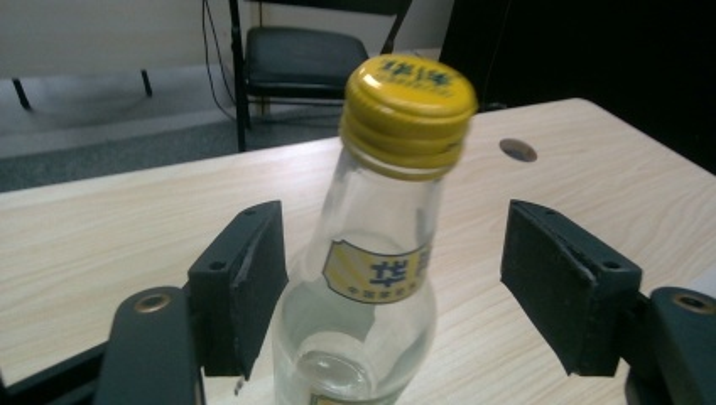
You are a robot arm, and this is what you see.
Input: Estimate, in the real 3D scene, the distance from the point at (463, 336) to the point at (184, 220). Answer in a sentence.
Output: The distance of the point at (463, 336) from the point at (184, 220) is about 23.9 centimetres.
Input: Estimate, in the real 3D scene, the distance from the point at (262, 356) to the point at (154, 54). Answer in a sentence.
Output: The distance of the point at (262, 356) from the point at (154, 54) is about 132.6 centimetres.
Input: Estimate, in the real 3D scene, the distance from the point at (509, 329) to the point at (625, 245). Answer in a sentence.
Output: The distance of the point at (509, 329) from the point at (625, 245) is about 18.6 centimetres.
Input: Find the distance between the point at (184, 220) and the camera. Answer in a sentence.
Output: The point at (184, 220) has a depth from the camera of 30.3 centimetres.
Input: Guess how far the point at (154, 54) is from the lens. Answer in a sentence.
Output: The distance from the camera to the point at (154, 54) comes out to 123.5 centimetres.
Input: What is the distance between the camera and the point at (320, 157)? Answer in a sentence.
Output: Along the camera's viewing axis, the point at (320, 157) is 39.2 centimetres out.
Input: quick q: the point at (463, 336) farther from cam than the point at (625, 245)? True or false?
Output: False.
